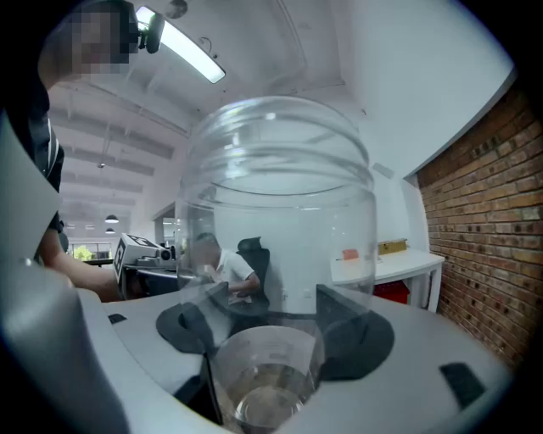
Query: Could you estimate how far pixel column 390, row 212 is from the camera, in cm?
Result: 100.9 centimeters.
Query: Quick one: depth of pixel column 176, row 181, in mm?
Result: 2522 millimeters.
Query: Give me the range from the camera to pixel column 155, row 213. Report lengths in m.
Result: 3.001 meters.
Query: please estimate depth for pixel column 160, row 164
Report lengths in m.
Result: 3.076 meters.
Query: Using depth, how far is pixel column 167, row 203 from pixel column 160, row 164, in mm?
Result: 1617 millimeters.
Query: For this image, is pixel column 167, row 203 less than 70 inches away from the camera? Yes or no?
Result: No.
